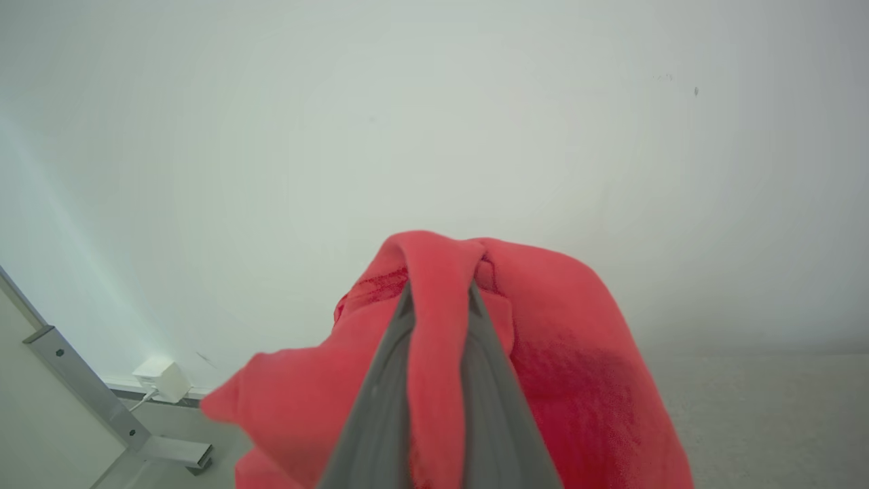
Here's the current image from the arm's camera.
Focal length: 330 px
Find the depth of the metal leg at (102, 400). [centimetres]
57.0

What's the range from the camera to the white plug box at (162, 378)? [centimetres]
70.7

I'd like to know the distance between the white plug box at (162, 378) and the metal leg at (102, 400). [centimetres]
13.8

